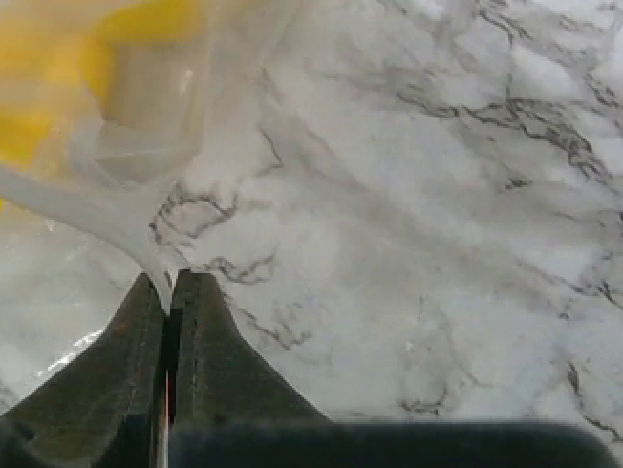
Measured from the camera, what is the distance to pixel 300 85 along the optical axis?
0.27 meters

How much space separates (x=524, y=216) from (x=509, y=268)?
0.02m

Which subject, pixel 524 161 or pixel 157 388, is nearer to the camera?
pixel 157 388

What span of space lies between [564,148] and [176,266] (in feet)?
0.50

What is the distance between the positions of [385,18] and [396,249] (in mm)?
80

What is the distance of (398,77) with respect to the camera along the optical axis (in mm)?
259

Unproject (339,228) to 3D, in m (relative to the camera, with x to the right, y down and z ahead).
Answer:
(0.009, -0.002, 0.275)

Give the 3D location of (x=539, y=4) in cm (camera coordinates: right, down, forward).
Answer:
(7.0, -7.1, 23.9)

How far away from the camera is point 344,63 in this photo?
10.45 inches

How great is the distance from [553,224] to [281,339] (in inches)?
4.20

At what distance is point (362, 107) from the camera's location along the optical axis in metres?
0.27

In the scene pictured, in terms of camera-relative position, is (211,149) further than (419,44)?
Yes

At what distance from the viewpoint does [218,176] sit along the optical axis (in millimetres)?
292

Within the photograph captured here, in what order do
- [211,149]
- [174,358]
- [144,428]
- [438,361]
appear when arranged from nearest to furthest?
[144,428] → [174,358] → [438,361] → [211,149]

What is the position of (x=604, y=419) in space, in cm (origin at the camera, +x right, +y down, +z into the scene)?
(9.0, 5.7, 24.9)

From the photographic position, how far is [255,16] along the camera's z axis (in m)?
0.28

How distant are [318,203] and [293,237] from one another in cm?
1.7

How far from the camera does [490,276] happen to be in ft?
0.84

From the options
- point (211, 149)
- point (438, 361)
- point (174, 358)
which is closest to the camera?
point (174, 358)

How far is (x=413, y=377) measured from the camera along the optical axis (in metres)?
0.27

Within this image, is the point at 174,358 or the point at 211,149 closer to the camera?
the point at 174,358

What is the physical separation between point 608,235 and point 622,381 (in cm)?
4.5

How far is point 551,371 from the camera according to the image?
253mm
